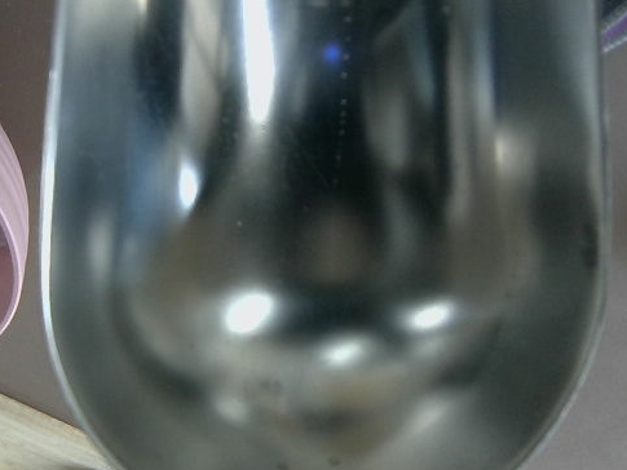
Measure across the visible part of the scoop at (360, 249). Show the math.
Physical size ≈ 12.0 cm
Edges: (42, 249), (605, 249)
Size in the image = 605 − 42 = 563 px
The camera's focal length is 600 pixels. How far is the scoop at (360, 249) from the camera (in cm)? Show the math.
Depth = focal length × physical size / size in the image = 600 × 12.0 / 563 = 12.8 cm
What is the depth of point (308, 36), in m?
0.143
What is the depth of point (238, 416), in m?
0.106
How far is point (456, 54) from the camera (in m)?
0.140
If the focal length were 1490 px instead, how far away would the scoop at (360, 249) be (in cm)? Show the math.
Depth = focal length × physical size / size in the image = 1490 × 12.0 / 563 = 31.8 cm
